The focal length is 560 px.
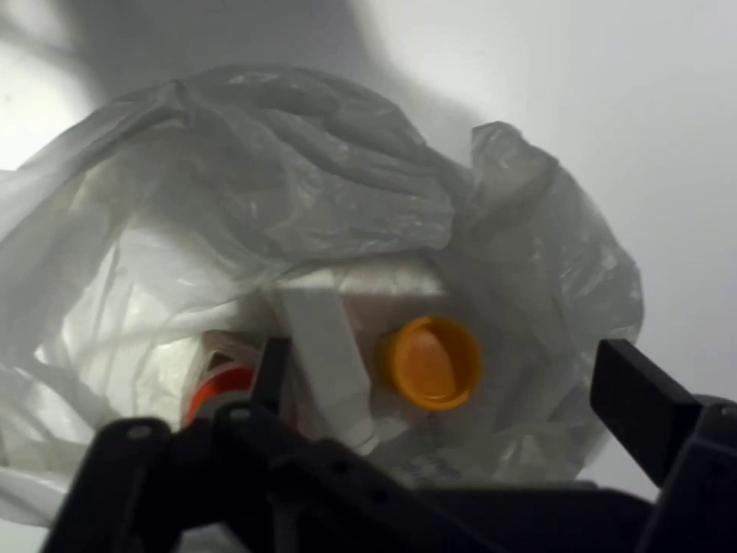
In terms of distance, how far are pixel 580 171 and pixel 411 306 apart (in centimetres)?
15.4

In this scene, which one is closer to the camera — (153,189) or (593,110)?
(153,189)

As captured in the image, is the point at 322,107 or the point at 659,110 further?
the point at 659,110

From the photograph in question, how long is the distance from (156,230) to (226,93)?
0.075 metres

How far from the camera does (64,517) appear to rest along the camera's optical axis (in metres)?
0.084

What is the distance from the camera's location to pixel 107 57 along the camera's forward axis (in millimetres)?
299

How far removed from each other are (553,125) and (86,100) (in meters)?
0.287

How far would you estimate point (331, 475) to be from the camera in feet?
0.293

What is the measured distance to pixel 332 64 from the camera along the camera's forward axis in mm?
336

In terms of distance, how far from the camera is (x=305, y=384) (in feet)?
0.934

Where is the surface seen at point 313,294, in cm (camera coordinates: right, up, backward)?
(-2.8, -0.9, -28.3)

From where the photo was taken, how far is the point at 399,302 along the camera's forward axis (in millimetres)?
339

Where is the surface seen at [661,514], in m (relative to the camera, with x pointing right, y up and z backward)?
(0.041, -0.033, -0.081)

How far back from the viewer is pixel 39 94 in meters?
0.291

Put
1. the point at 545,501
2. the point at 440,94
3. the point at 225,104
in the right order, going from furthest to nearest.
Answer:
1. the point at 440,94
2. the point at 225,104
3. the point at 545,501

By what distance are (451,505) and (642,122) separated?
0.383 m

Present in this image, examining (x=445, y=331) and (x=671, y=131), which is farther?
(x=671, y=131)

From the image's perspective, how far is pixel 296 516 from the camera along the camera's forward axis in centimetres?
9.3

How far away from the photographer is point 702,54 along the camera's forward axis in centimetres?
41.1

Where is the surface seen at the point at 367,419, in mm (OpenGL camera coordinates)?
(-1, -75, -295)

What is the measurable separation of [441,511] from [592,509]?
2.9 cm

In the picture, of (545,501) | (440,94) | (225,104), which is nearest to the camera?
(545,501)

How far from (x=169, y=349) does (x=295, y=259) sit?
8.9cm
